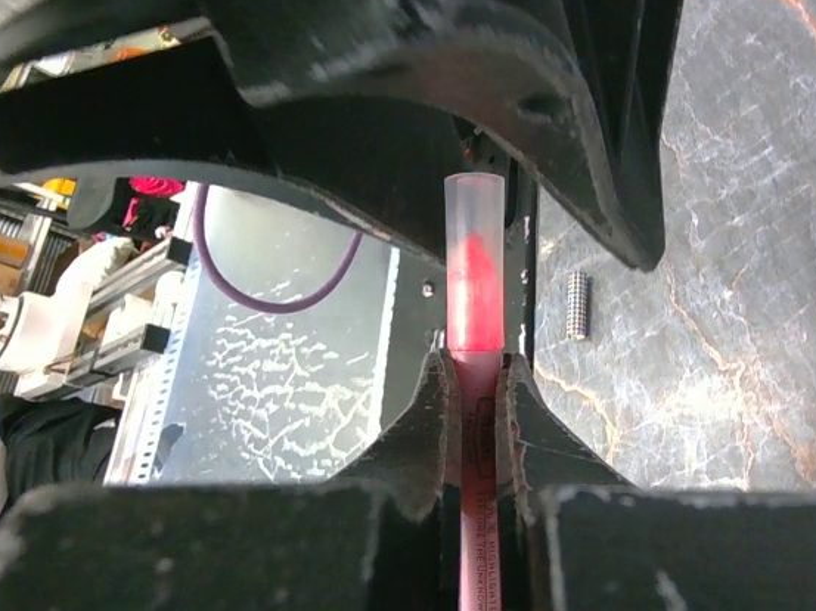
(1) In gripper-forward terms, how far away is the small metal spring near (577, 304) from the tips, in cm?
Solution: ~12.3 centimeters.
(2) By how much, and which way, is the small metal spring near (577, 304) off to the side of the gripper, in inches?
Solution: Right: 1.8 inches.
